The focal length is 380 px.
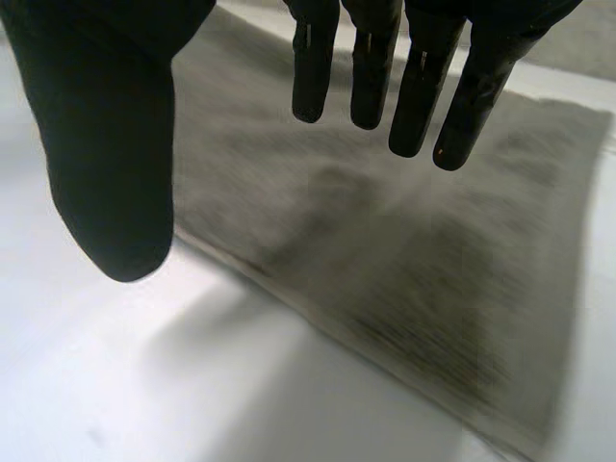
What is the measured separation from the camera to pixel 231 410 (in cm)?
22.9

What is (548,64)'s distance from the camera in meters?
0.590

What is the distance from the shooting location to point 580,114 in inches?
17.85

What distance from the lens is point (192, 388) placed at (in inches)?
9.31

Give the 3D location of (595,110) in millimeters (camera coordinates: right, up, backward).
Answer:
(368, 149, -476)

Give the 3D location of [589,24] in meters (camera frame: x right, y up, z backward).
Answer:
(0.411, 0.294, -0.543)

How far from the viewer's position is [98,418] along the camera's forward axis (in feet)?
0.734

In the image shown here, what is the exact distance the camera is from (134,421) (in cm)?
22.3

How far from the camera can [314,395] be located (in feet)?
0.775

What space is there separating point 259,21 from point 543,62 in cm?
50.7

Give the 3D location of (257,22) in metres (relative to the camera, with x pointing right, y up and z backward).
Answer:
(-0.091, 0.398, -0.731)

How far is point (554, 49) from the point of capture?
0.577 meters

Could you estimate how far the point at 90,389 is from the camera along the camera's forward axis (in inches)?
9.22
